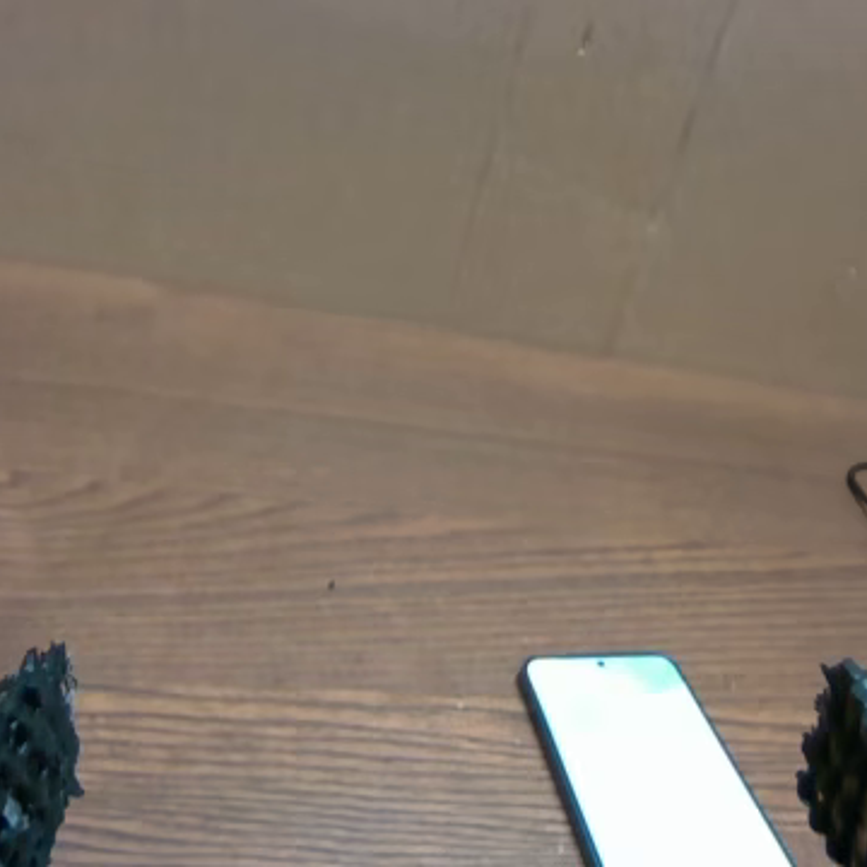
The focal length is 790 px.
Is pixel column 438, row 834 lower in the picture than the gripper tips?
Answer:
Yes.
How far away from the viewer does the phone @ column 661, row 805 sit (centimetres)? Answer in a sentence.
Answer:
The estimated depth of the phone @ column 661, row 805 from the camera is 28.6 cm.
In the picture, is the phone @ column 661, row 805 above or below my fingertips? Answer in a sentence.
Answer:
The phone @ column 661, row 805 appears below the fingertips in the picture.
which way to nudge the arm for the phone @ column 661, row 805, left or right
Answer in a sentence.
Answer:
To center on the phone @ column 661, row 805, the arm must translate right.
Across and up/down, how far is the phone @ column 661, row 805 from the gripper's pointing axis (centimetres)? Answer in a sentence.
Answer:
The alignment correction needed for the phone @ column 661, row 805 in the gripper's frame is 7.7 cm to the right and 17.6 cm down.
